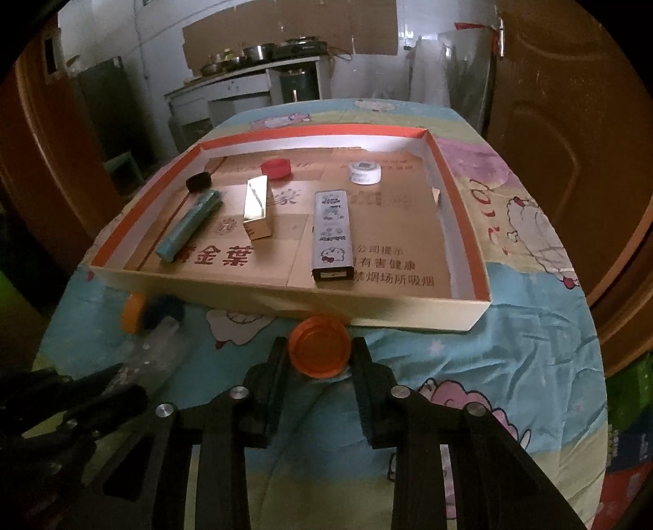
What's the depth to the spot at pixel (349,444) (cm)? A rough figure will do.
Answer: It's about 10 cm away.
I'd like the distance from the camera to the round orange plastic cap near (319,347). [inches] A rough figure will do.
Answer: Maybe 5 in.
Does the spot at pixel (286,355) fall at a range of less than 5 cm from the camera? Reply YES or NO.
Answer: NO.
